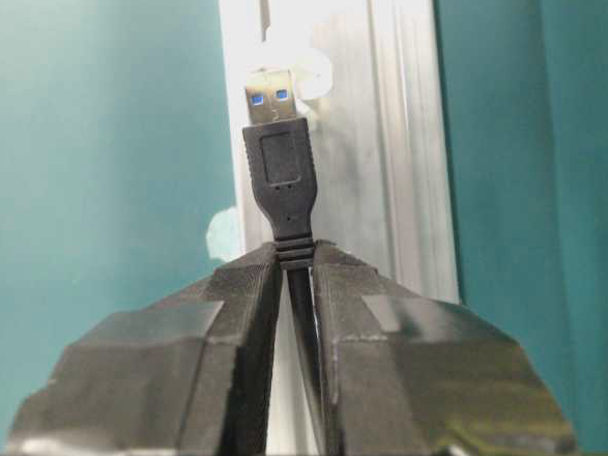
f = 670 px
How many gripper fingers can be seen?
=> Two gripper fingers can be seen.
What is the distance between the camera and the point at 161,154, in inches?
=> 8
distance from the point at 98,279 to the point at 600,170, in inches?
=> 6
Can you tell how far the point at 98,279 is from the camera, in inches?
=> 8
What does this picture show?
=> Two dark gripper fingers pinch a black USB cable with its metal plug pointing up, in front of a pale metallic strip with teal surfaces on both sides.
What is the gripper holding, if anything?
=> The gripper is holding a black cable just below its plug.
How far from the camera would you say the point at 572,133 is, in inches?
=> 9
